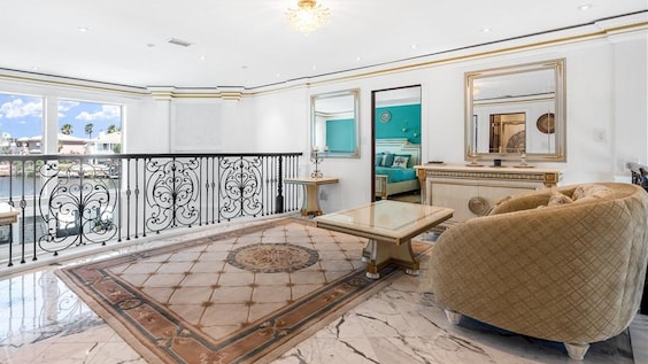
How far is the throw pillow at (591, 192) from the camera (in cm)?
204.1
